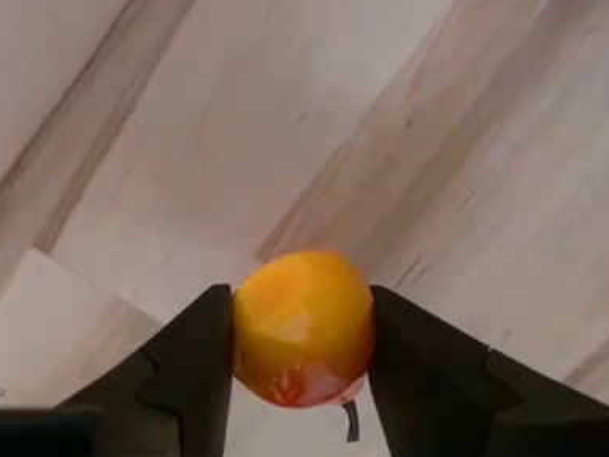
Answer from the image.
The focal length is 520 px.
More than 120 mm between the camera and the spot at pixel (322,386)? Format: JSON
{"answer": false}

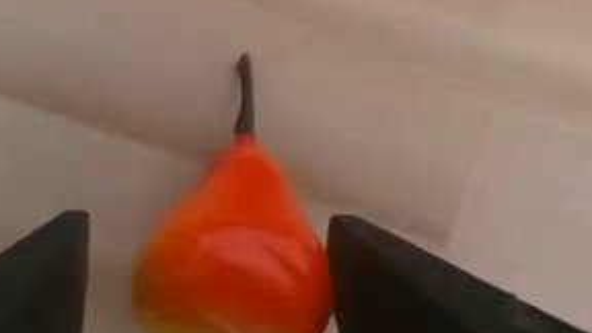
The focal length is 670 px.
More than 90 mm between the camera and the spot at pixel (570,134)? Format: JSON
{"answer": true}

